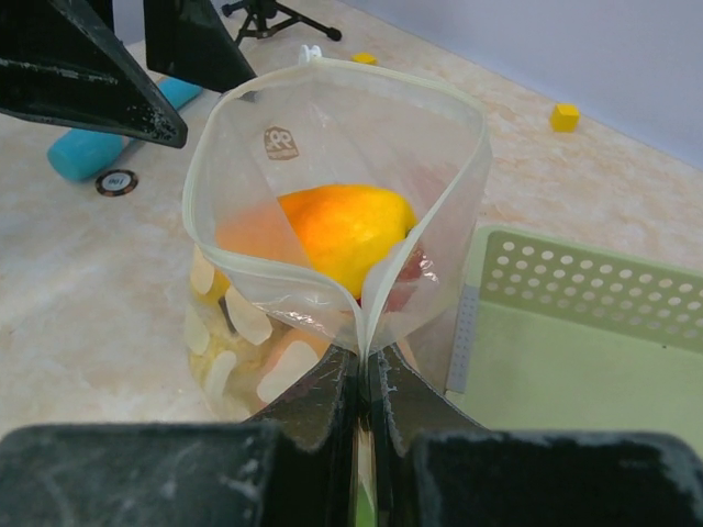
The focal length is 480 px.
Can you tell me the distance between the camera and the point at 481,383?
35.9 cm

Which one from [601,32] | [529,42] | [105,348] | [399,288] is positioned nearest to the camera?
[399,288]

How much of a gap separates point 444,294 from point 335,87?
112mm

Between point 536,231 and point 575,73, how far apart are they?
11.78 inches

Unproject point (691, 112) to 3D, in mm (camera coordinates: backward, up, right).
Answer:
(-554, 185, 417)

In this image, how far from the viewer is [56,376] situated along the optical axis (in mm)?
357

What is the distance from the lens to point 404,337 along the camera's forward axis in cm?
13.4

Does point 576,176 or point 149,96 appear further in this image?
point 576,176

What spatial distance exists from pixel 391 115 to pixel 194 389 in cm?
24.9

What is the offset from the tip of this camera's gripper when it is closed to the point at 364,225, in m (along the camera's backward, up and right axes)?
(-0.044, 0.037, 0.000)

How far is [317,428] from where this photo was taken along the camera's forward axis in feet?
0.232

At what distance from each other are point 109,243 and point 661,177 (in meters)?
0.602

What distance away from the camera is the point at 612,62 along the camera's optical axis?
23.18 inches

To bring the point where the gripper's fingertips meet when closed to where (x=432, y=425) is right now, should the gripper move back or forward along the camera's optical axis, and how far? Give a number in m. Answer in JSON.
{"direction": "back", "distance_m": 0.076}

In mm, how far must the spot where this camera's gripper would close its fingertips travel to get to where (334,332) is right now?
23

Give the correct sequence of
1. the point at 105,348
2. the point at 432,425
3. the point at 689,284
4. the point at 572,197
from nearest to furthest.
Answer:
the point at 432,425
the point at 689,284
the point at 105,348
the point at 572,197

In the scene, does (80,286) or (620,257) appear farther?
(80,286)

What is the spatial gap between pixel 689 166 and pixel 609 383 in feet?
1.182

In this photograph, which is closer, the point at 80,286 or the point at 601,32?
the point at 80,286

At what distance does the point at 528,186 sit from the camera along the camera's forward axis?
51.9cm

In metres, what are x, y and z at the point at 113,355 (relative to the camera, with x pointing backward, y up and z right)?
(-0.369, -0.070, -0.180)

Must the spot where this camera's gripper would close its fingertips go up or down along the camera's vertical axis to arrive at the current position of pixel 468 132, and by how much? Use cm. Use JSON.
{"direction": "up", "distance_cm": 7.7}

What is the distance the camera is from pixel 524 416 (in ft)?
1.124

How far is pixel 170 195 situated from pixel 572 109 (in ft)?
1.597

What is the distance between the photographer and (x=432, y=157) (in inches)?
8.12

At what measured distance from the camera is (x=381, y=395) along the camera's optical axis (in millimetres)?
89

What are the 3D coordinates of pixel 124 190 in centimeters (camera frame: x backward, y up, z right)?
(-48.6, 7.3, -22.5)
